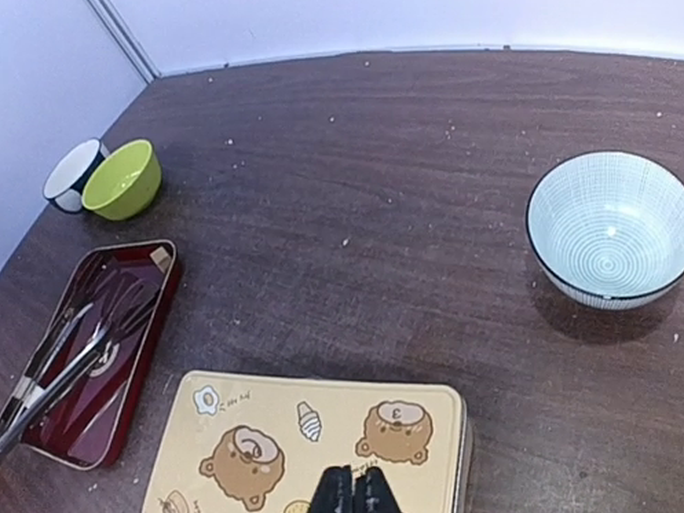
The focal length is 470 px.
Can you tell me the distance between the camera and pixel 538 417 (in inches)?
10.02

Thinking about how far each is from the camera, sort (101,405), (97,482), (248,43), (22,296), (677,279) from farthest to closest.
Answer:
(248,43) > (22,296) > (101,405) > (97,482) > (677,279)

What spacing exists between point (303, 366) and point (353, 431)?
0.102 meters

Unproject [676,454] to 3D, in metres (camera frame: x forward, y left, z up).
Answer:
(0.206, -0.192, -0.117)

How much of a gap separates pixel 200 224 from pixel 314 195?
134 millimetres

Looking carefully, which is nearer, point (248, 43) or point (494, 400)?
point (494, 400)

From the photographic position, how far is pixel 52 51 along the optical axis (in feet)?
2.237

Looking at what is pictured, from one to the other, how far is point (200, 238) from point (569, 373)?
366 mm

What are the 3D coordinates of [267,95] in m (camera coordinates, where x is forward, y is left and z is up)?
(0.593, 0.100, 0.214)

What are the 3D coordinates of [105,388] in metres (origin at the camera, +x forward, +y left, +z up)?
(0.390, 0.222, -0.126)

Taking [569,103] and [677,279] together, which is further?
[569,103]

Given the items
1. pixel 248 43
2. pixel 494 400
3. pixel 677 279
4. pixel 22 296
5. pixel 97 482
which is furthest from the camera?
pixel 248 43

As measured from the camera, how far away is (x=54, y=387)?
14.53 inches

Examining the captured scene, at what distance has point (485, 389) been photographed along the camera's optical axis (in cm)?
27.8

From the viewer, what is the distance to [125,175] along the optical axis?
1.857 ft

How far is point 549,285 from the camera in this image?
0.987 ft

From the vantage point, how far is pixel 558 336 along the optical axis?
10.98 inches

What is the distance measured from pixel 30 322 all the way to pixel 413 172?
502mm

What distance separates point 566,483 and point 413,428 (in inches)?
3.92

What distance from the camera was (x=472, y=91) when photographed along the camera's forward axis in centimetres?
45.0

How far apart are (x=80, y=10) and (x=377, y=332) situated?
2.700 ft

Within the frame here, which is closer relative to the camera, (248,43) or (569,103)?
(569,103)

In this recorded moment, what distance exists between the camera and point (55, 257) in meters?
0.569
